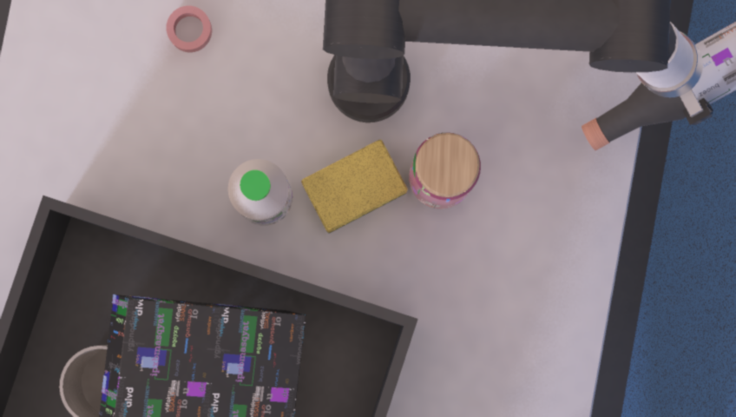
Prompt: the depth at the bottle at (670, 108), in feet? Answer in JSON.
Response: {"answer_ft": 5.2}

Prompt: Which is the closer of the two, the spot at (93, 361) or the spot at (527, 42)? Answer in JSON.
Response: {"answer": "spot at (527, 42)"}

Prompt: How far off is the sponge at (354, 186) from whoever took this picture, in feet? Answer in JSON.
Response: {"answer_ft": 5.6}

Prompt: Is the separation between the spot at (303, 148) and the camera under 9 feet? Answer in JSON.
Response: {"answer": true}

